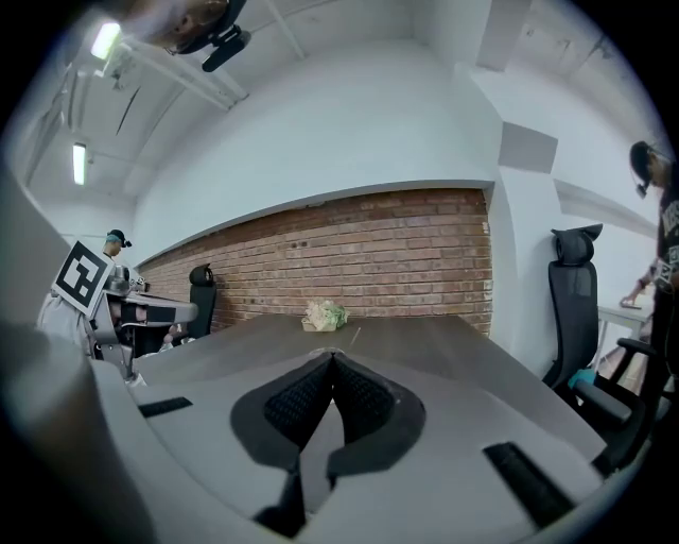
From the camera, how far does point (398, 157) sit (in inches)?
25.75

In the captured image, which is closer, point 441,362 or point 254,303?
point 441,362

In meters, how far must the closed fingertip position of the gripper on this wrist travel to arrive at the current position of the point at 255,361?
0.484

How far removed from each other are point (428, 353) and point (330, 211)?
2.703 feet

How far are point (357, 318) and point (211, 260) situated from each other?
1.308m

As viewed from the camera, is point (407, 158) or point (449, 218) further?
point (449, 218)

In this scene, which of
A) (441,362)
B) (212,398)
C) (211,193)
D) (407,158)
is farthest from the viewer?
(211,193)

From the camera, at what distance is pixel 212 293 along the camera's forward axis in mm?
947

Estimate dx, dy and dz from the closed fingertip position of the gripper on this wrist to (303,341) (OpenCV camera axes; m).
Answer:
(-0.133, 0.218, 0.493)

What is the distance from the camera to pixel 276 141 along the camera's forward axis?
32.62 inches

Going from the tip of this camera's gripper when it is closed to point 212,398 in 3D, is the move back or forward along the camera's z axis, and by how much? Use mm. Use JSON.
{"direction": "forward", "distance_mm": 147}

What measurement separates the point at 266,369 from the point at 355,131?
1.129 m

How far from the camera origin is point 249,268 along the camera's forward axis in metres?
1.061

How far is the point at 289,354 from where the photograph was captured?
499 millimetres

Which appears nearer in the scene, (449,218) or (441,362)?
(441,362)

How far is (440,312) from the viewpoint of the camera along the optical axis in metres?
0.748

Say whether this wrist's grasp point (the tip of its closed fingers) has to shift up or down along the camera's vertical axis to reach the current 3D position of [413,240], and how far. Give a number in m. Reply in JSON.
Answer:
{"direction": "up", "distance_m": 0.222}

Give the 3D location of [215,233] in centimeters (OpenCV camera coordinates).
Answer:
(-106.0, -34.4, 115.9)

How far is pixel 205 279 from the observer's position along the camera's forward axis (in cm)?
97.3

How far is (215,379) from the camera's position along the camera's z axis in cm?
32.5

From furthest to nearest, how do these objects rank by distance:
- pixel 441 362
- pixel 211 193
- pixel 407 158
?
pixel 211 193
pixel 407 158
pixel 441 362

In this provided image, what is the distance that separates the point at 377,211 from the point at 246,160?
96.9 cm

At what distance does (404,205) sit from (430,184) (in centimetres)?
17.0

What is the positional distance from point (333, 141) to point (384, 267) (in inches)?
29.22

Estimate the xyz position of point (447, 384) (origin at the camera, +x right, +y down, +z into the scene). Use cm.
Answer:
(24.8, 25.5, 28.4)

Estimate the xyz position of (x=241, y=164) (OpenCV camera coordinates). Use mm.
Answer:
(-698, -778, 909)

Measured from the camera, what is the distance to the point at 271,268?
1.010m
